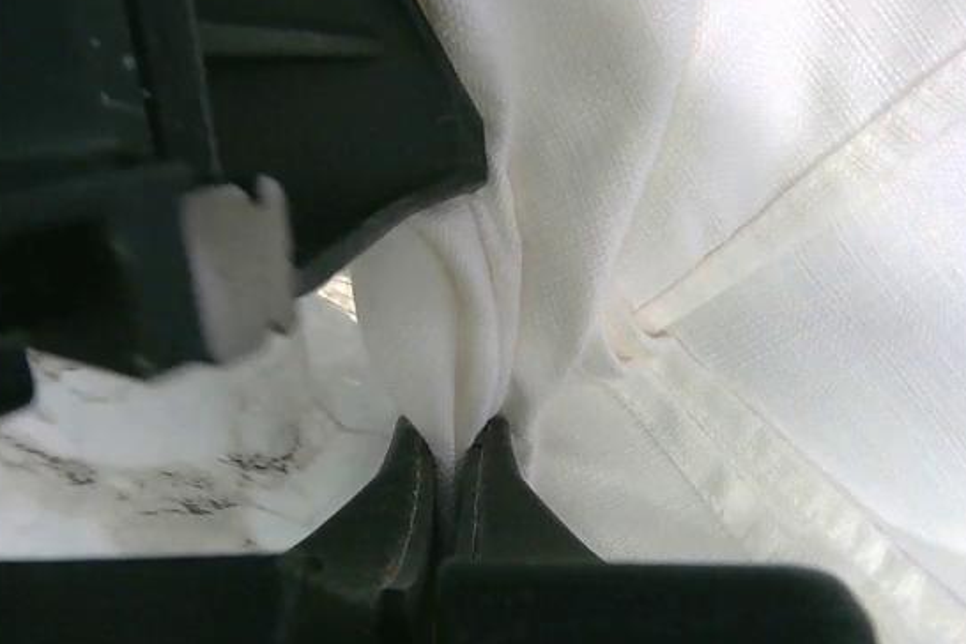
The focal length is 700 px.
The forward offset of the cloth at (740, 282) from the gripper's fingertips along the gripper's pointing direction is 2.0 cm.
The arm's lateral step to align the jaws with the cloth at (740, 282) is 5.8 cm right.
